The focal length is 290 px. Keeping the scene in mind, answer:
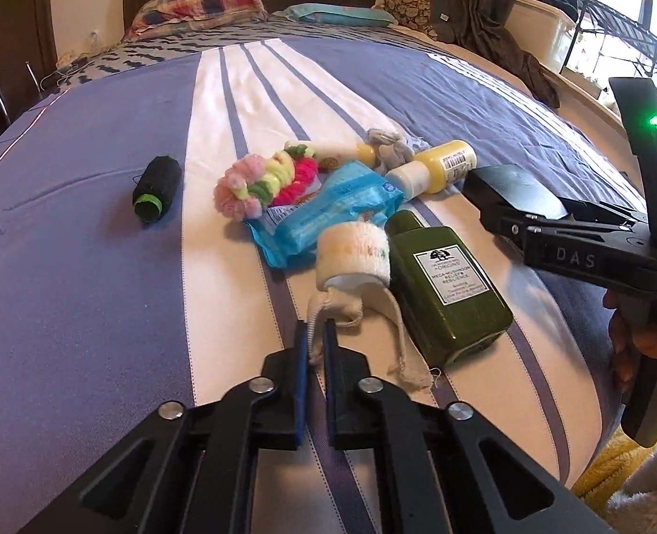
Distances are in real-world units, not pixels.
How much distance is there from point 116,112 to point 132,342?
1.164 feet

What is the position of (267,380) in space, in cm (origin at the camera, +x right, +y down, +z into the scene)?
(-1.8, 3.4, 8.0)

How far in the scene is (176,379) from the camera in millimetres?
105

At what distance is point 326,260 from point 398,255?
0.03 meters

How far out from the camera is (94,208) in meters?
0.16

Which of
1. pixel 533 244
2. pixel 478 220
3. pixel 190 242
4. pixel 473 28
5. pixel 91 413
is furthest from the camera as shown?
pixel 473 28

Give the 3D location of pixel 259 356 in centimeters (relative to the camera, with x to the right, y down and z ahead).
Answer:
(-2.9, 3.8, 11.6)

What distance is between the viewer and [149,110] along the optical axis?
27.2 cm

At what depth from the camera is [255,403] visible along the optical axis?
7.1 cm

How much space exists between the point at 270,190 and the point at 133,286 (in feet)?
0.30

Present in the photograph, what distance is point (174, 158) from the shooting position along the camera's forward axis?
0.670 ft

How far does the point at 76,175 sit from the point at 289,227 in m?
0.23

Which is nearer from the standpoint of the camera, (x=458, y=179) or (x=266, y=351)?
(x=266, y=351)

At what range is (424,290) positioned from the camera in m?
0.11

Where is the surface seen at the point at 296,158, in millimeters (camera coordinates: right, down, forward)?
(-20, -67, 171)

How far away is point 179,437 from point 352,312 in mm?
84

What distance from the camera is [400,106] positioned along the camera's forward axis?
0.30m

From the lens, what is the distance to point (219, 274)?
14.0cm

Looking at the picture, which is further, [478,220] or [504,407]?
[478,220]

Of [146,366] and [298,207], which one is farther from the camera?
[298,207]

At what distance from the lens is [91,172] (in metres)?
0.19

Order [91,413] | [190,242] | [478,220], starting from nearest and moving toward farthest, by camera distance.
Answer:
[91,413] → [190,242] → [478,220]

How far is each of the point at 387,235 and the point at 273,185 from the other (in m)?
0.07
